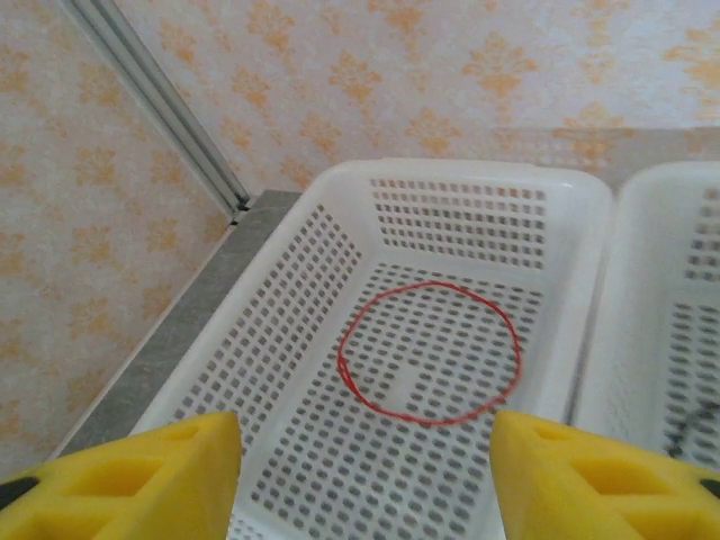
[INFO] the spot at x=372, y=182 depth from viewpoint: 42.7 cm
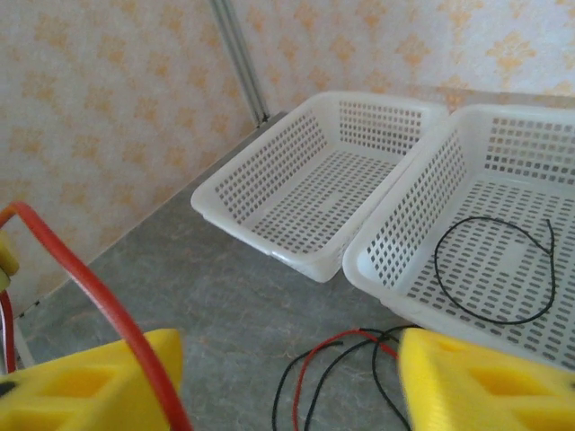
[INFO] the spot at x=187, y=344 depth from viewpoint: 47.5 cm
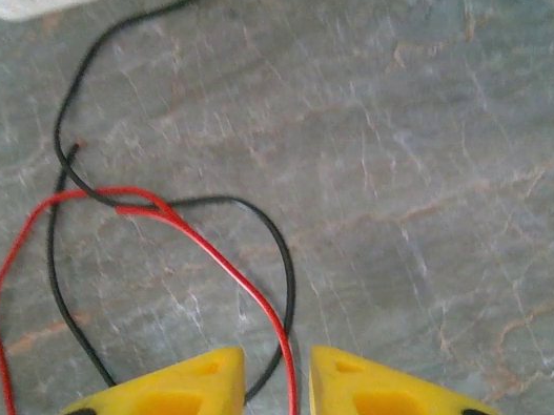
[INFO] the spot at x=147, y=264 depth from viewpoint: 19.6 cm
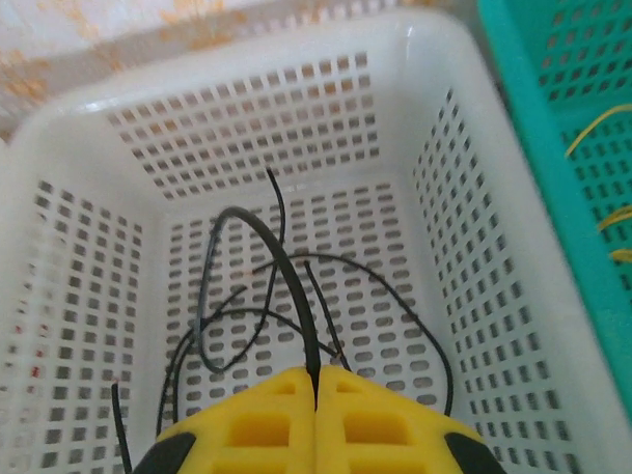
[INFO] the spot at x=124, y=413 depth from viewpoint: 24.5 cm
